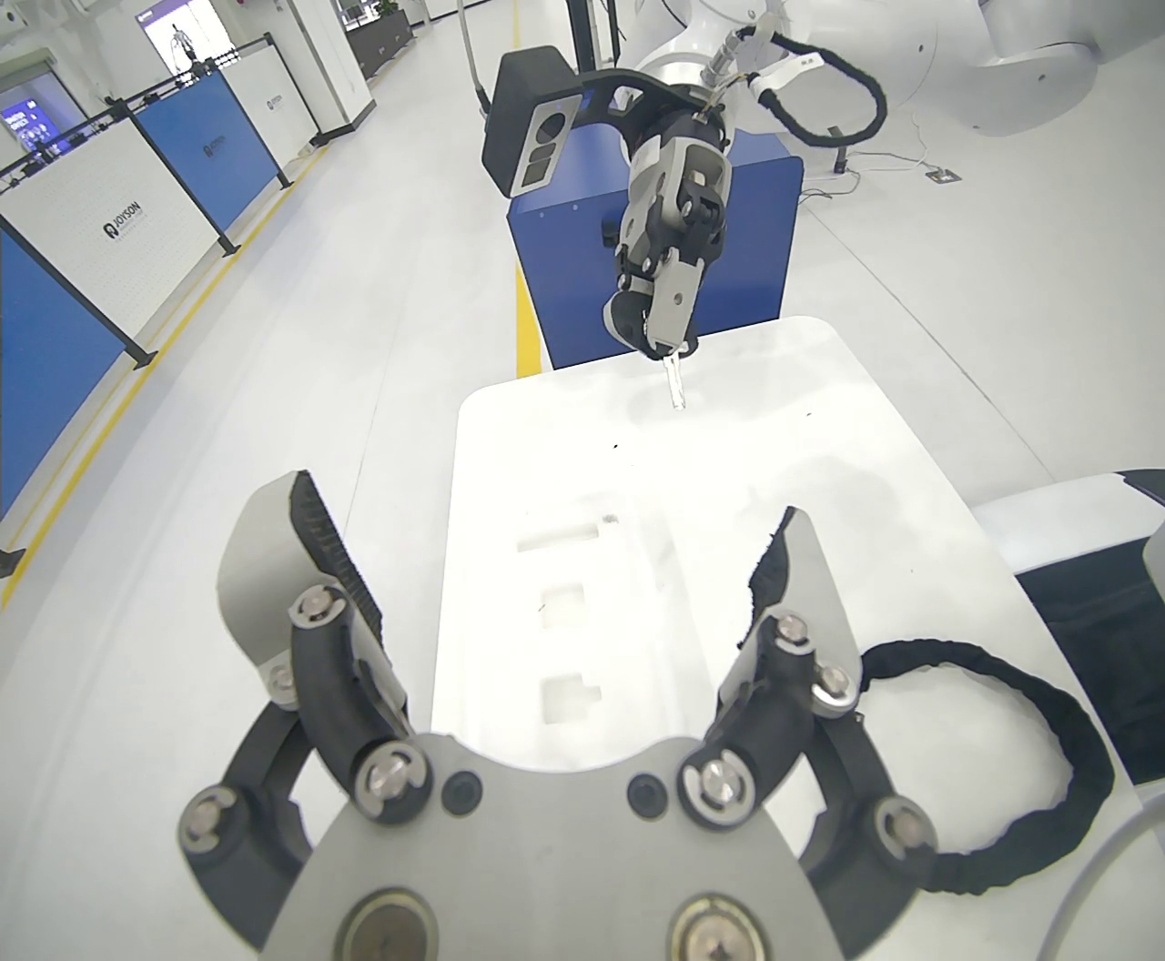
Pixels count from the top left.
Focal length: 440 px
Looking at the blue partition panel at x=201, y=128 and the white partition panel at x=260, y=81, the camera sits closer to the blue partition panel.
